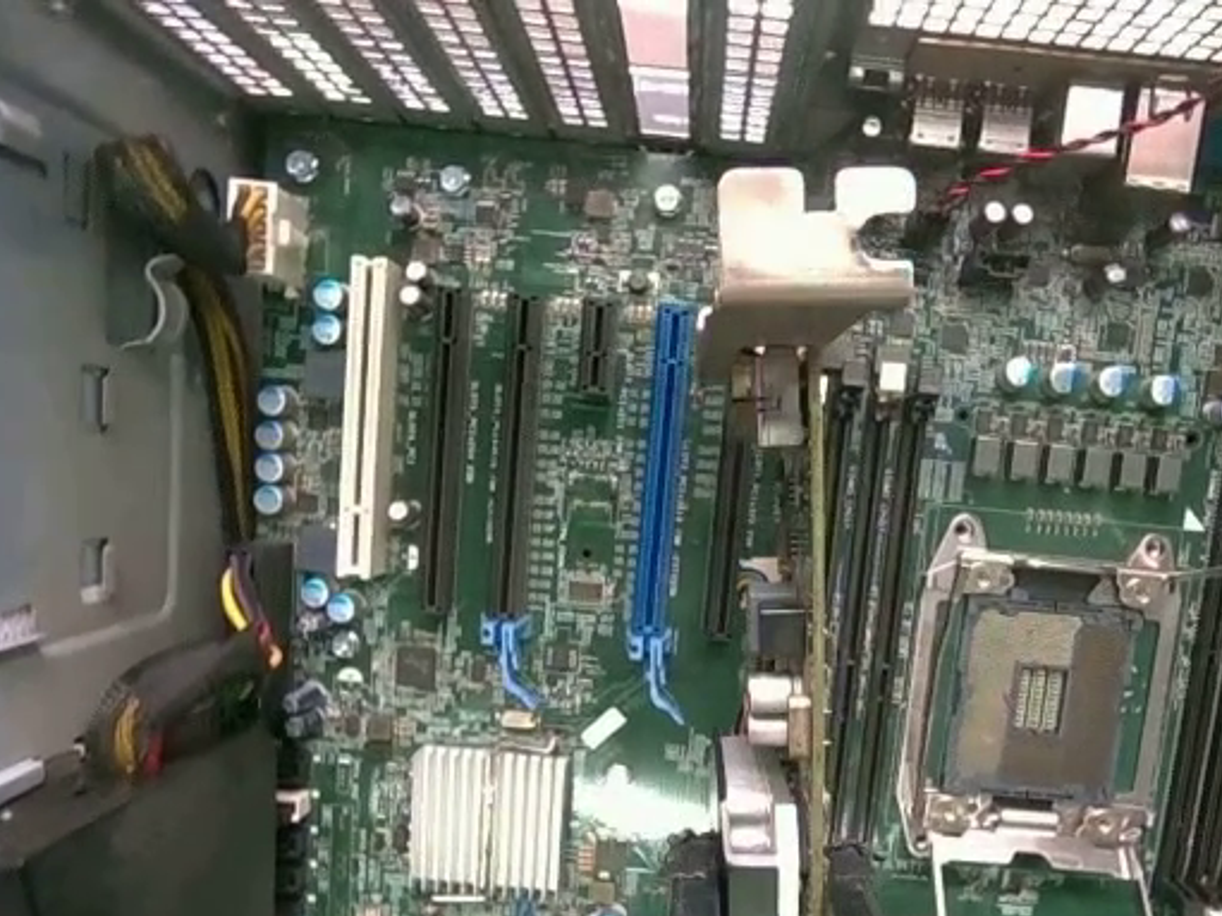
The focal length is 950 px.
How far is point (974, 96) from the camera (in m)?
0.244
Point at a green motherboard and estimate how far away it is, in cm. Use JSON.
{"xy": [560, 228], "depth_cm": 25.9}
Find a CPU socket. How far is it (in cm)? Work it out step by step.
Position in the image: (1043, 656)
Opposite edges: (1020, 854), (1054, 557)
Apparent size = √((1054 - 1020)² + (854 - 557)²) = 299 px
Actual size ≈ 8.7 cm
Depth = focal length × actual size / apparent size = 950 × 8.7 / 299 = 27.6 cm
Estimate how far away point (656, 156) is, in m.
0.257
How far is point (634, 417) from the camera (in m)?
0.266
